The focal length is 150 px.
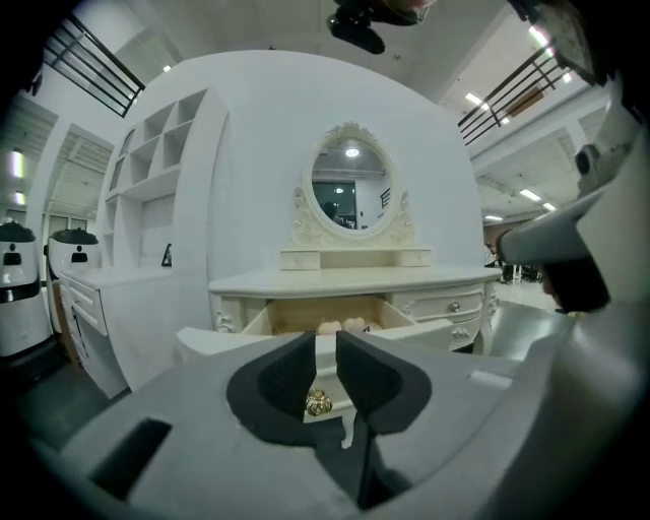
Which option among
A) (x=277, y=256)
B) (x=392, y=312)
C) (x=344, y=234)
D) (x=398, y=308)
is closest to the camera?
(x=392, y=312)

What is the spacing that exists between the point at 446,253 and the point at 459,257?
13.2 cm

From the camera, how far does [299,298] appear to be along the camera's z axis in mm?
351

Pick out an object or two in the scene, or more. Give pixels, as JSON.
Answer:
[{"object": "knob", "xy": [318, 402]}, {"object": "oval mirror", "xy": [350, 190]}]

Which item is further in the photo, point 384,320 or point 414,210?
point 414,210

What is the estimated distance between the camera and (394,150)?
0.783m

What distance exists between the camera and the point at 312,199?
74.8cm

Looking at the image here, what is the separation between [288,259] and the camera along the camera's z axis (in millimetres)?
637

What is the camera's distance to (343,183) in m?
0.798

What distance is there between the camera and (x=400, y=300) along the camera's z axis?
0.387m

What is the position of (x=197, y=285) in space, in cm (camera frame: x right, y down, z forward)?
(-67.9, 14.3, 66.9)

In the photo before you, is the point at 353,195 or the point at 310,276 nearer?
the point at 310,276

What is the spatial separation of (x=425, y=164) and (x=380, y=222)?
54.6 cm

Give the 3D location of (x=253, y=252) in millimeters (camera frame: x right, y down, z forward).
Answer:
(-386, -35, 771)

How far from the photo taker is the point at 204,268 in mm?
733

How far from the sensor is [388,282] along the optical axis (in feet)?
1.216

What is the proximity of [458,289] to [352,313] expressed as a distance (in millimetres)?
327

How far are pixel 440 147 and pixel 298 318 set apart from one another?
4.533 feet
